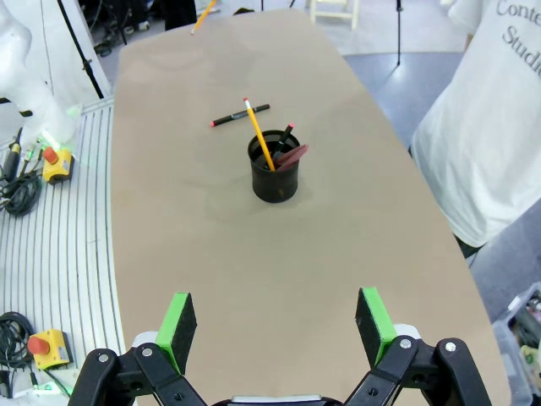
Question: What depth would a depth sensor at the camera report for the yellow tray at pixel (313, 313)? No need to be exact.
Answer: not in frame

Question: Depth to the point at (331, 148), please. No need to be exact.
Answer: 591 mm

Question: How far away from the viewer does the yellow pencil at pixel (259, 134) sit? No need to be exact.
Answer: 452 mm

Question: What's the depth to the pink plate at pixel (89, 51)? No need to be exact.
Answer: not in frame

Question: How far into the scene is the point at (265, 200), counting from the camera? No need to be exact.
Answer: 535 mm

